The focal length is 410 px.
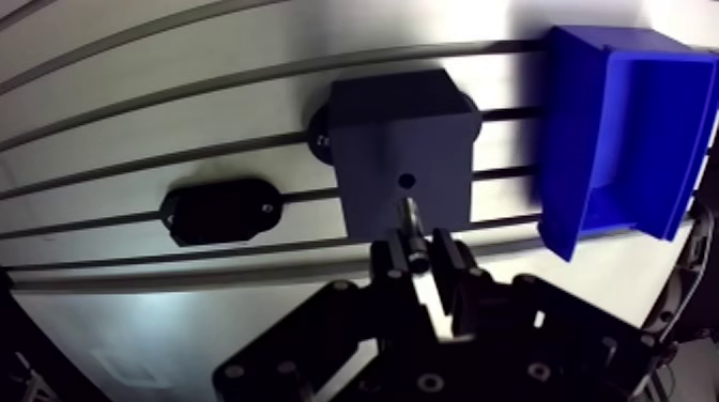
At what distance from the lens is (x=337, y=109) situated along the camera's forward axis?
21.8cm

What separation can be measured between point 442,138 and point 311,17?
109 mm

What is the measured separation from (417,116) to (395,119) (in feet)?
0.04

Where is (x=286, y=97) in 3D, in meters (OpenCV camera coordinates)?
(-0.038, -0.071, 0.264)

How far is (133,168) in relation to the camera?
29.9cm

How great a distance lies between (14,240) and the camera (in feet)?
1.14

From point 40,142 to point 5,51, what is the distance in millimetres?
86

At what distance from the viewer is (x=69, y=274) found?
0.38 metres

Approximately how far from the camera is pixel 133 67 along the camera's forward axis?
0.804 feet

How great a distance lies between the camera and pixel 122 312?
38.8 cm

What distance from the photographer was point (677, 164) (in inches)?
8.77

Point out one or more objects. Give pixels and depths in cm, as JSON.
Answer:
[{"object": "bolt", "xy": [409, 216], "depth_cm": 18.7}]

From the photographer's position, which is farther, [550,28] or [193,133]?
[193,133]

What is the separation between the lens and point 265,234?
336 mm

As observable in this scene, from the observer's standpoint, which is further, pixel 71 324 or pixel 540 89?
pixel 71 324

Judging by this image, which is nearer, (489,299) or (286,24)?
(489,299)

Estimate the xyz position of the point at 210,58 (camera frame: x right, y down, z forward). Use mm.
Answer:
(-87, -95, 245)

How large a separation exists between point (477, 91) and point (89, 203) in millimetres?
331
